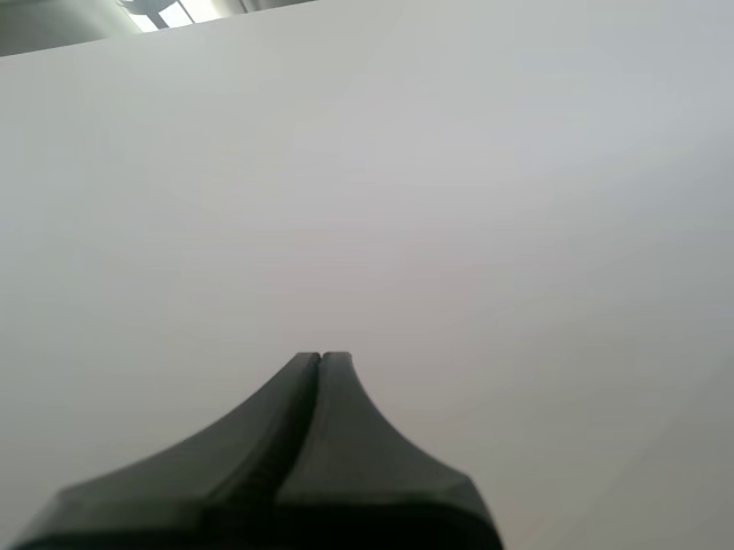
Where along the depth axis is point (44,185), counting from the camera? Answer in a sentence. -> The distance between the camera and point (44,185) comes out to 0.464 m.
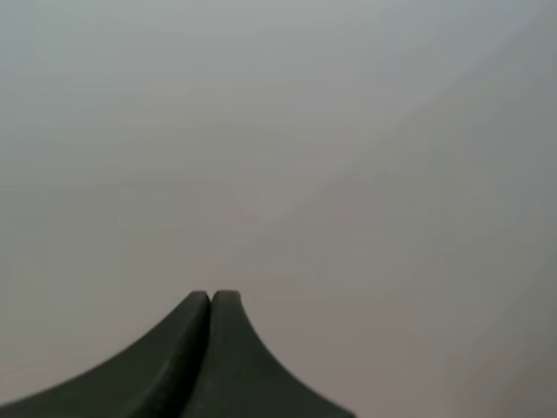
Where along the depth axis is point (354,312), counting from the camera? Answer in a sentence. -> The distance between the camera and point (354,312) comes out to 0.507 m.
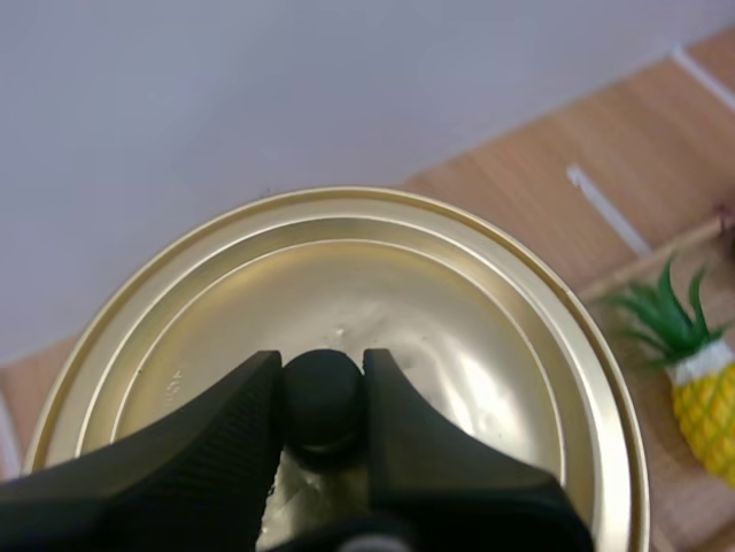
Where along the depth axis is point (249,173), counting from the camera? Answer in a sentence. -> The distance between the camera and point (249,173) comes out to 0.274 m.
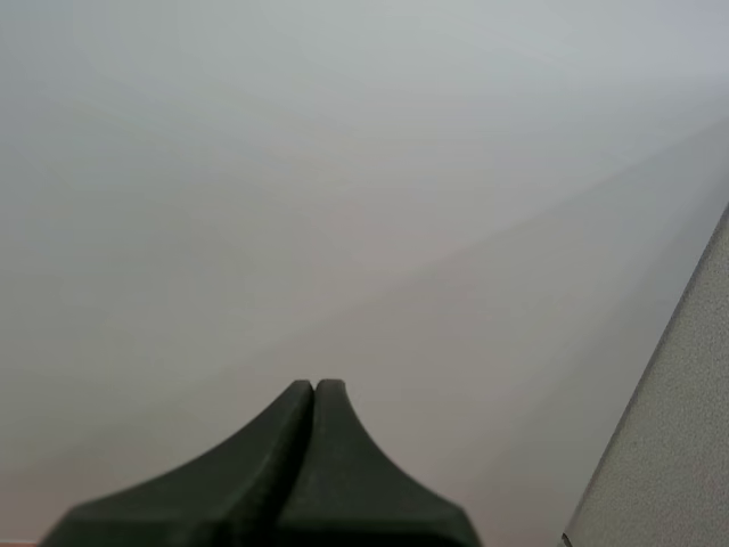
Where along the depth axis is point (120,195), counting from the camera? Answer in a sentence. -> The distance between the camera and point (120,195) comes out to 0.365 m.
